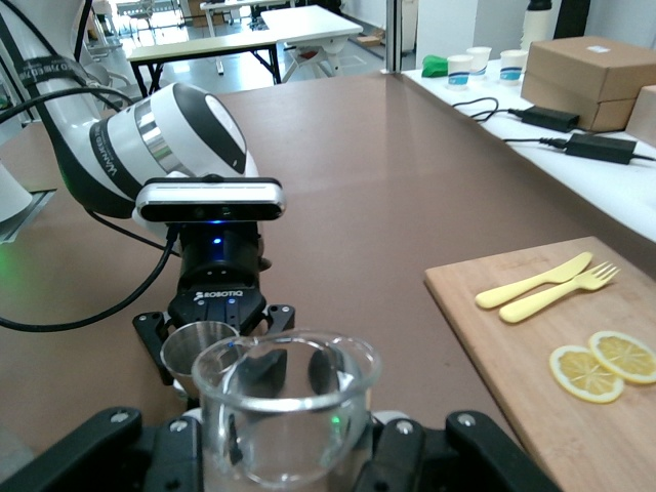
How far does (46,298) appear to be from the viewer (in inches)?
20.96

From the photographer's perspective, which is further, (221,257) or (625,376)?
(625,376)

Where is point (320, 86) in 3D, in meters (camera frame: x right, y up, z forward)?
(-0.033, 0.522, 1.282)

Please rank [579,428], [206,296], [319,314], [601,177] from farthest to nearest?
[601,177] > [319,314] > [579,428] > [206,296]

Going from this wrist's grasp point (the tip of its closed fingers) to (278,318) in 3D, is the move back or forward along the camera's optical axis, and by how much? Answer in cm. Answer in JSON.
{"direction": "forward", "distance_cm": 14.2}

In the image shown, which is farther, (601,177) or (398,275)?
(601,177)

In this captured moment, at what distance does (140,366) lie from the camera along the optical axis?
0.428m

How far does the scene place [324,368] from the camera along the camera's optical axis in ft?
0.456

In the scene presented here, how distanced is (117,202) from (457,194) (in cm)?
52.1

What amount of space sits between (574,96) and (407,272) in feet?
2.159

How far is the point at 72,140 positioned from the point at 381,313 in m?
0.347

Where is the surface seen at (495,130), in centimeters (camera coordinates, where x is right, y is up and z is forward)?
(36.9, 26.2, 88.2)

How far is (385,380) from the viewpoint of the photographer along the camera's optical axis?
15.36 inches

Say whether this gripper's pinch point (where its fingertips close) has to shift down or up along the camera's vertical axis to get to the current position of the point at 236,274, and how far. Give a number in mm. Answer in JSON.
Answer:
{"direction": "up", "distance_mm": 40}

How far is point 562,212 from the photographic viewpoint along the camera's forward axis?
1.972 ft

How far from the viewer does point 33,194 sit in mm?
802

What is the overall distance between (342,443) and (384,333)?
341 millimetres

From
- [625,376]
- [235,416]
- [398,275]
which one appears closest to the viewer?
[235,416]

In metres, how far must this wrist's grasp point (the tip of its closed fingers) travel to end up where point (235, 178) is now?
0.175

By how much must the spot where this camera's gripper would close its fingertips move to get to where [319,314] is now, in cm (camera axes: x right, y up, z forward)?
(-0.3, -1.9, 30.8)

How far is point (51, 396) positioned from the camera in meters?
0.405

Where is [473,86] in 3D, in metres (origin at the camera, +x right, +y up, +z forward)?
(0.417, 0.472, 1.155)

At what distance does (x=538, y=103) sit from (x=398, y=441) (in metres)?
1.086

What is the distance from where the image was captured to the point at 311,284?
515 millimetres

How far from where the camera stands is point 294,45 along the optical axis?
2.327m

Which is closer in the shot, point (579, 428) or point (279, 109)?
point (579, 428)

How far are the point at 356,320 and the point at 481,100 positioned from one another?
834 millimetres
